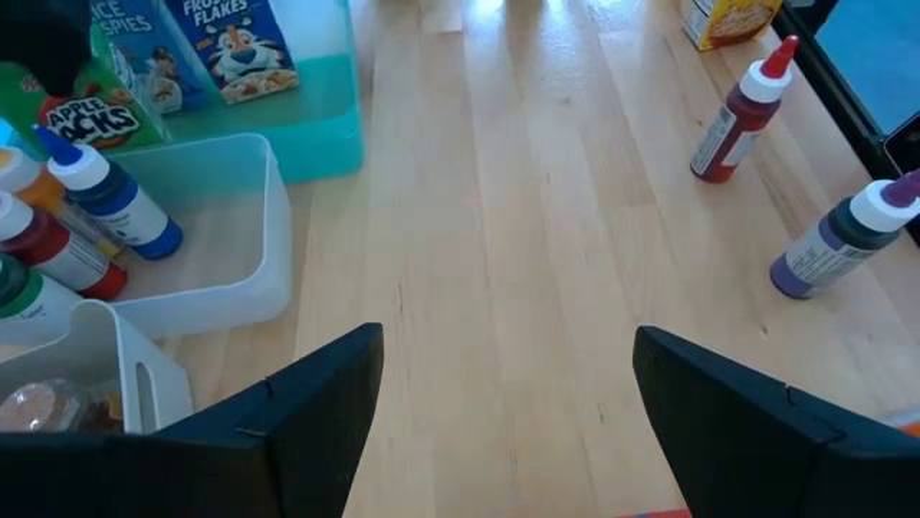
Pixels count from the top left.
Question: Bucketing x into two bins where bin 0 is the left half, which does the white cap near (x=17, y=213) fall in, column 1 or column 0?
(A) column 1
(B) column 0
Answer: (B) column 0

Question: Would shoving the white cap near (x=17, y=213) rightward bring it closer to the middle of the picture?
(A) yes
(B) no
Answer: (A) yes

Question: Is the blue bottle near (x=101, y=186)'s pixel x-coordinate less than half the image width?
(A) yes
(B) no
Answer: (A) yes

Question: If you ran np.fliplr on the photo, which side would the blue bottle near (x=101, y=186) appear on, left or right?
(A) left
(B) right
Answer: (B) right

